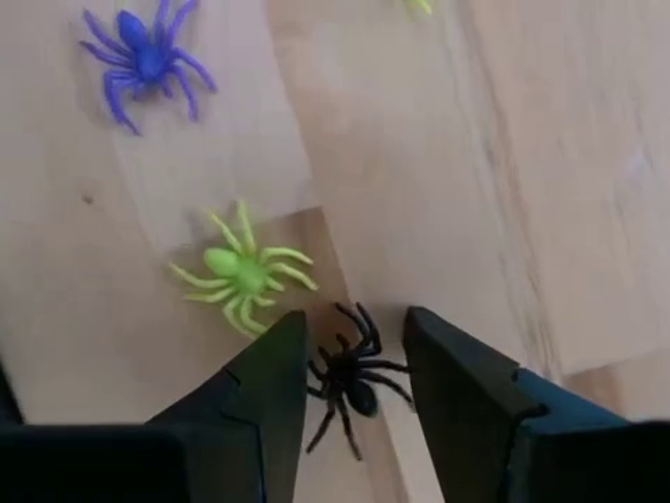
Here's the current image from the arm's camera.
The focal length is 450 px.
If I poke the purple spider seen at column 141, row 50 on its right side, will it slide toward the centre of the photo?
No.
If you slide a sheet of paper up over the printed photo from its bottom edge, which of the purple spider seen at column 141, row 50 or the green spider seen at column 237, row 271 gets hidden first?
The green spider.
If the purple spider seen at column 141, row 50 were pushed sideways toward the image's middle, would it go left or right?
Right.
